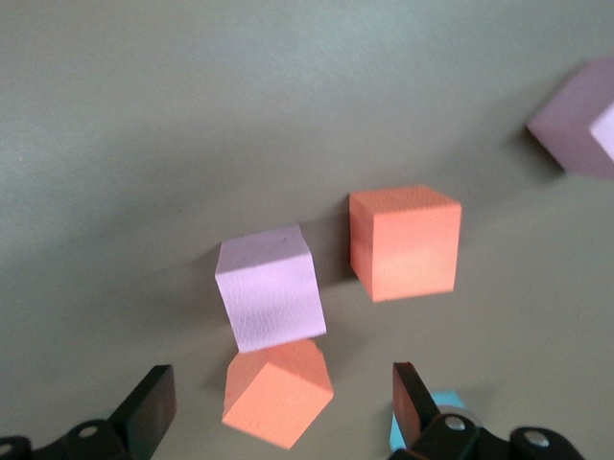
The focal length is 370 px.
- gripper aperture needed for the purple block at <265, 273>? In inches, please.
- About 2.3 in.
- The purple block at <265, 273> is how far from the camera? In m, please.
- About 0.230 m.
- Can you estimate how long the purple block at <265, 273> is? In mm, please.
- About 83 mm.
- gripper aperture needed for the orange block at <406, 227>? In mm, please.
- About 78 mm.
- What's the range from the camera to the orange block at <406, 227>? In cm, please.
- About 23.9 cm.
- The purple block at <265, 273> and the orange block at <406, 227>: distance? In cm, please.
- About 9.4 cm.
